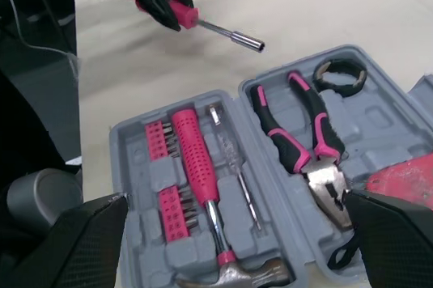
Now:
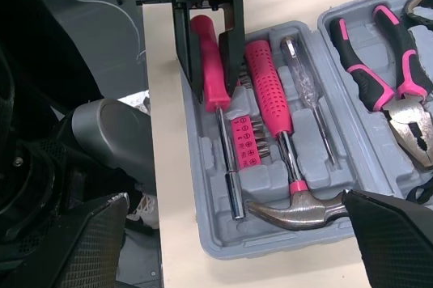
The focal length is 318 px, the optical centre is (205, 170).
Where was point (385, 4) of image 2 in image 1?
[297, 71]
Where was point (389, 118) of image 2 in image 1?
[308, 180]
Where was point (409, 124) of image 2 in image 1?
[326, 185]
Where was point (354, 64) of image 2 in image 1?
[273, 128]
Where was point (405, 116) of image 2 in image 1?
[321, 177]
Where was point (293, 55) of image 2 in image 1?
[217, 122]
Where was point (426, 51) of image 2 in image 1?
[335, 113]
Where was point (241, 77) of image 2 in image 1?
[169, 146]
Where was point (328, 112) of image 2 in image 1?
[251, 177]
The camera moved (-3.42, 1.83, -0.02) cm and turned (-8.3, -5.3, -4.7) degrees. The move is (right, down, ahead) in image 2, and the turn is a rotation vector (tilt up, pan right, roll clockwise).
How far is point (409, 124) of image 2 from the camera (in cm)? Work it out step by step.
In image 1: (326, 185)
Lens distortion: small
With the camera's turn undone = (326, 185) rotated by (8.3, 5.3, 4.7) degrees = (361, 150)
Disparity in x = 361 - 409 = -48 px
Pixels from centre = 361 - 205 = 156 px
Depth = (focal length × move right - pixels from centre × move ahead) / disparity = (318 × (-3.42) - 156 × (-0.02)) / (-48) = (-1087.56 - (-3.12)) / (-48) = -1084.44 / (-48) = 22.6 cm
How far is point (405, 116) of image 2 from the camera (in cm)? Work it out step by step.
In image 1: (321, 177)
Lens distortion: small
With the camera's turn undone = (321, 177) rotated by (8.3, 5.3, 4.7) degrees = (357, 141)
Disparity in x = 357 - 405 = -48 px
Pixels from centre = 357 - 205 = 152 px
Depth = (focal length × move right - pixels from centre × move ahead) / disparity = (318 × (-3.42) - 152 × (-0.02)) / (-48) = (-1087.56 - (-3.04)) / (-48) = -1084.52 / (-48) = 22.6 cm
